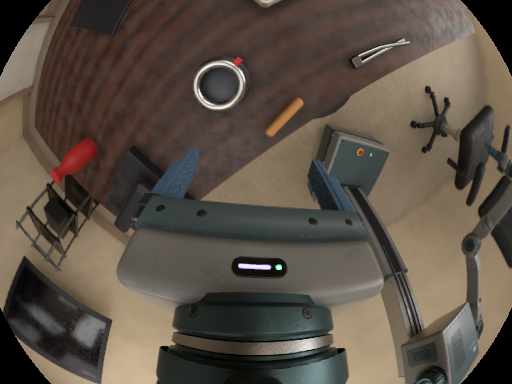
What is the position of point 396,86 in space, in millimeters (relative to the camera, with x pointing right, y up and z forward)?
(1033, 776, 762)

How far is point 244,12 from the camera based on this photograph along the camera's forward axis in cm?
18.0

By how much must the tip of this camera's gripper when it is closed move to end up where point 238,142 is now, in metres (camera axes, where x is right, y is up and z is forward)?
(-0.037, 0.077, 0.191)

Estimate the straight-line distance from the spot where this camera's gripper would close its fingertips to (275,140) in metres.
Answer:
0.209

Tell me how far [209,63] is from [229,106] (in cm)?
8.8

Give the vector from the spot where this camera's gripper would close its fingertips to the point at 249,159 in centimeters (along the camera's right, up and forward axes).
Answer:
(-1.4, 4.5, 21.7)

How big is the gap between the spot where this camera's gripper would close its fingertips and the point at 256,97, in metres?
0.202

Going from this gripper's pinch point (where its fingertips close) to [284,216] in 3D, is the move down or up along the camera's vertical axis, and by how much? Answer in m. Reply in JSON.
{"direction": "down", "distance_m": 0.040}

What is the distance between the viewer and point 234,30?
0.205 m

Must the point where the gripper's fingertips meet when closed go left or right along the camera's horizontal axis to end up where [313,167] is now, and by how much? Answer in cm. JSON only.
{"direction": "right", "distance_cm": 5.6}

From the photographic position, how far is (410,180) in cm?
127.9

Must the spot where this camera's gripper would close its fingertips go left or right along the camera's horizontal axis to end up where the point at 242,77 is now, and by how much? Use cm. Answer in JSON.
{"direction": "left", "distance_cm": 2.2}

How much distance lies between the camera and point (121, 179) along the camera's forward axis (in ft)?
1.221

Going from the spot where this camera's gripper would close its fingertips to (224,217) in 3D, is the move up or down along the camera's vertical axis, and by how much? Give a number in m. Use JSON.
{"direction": "down", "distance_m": 0.040}

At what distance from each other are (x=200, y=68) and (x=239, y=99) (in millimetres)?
91

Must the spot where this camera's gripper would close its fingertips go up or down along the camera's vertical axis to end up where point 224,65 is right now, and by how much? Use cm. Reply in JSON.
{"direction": "up", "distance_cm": 18.0}

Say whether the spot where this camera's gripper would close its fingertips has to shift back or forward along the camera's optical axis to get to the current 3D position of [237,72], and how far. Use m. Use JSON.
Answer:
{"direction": "forward", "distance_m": 0.070}

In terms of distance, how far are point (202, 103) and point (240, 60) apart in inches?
3.99

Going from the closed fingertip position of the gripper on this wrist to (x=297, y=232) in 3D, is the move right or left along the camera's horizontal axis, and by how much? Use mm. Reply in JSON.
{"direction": "right", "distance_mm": 18}

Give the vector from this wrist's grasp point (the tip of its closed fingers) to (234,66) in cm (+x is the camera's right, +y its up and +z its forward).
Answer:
(-3.4, 17.7, 6.3)
